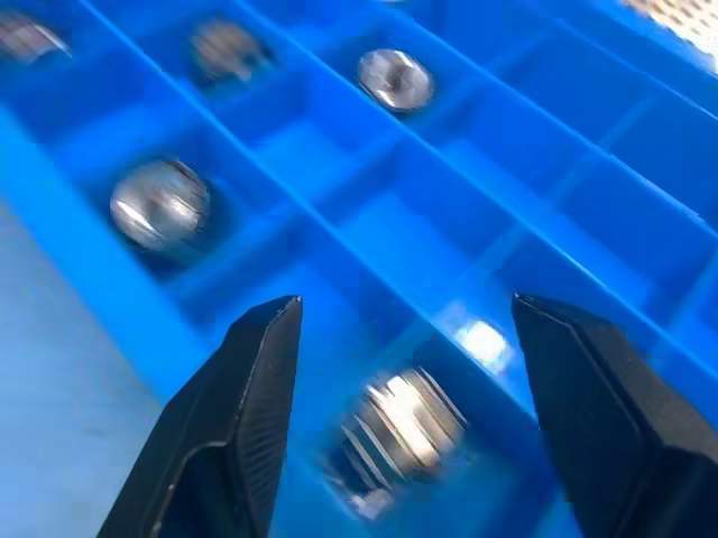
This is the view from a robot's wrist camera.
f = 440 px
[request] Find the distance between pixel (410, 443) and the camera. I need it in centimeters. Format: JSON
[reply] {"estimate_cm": 11.4}
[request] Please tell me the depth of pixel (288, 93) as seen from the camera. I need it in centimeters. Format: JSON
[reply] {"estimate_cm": 18.4}
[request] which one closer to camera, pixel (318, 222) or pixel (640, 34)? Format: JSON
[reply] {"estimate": "pixel (318, 222)"}
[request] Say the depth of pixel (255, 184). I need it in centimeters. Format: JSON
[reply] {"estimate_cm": 15.3}
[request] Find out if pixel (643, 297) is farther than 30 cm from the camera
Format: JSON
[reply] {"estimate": false}
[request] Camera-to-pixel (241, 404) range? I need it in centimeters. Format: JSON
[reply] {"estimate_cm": 6.5}
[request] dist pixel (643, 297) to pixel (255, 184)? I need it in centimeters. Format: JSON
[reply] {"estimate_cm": 15.6}
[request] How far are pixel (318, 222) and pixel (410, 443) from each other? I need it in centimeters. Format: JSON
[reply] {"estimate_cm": 7.0}
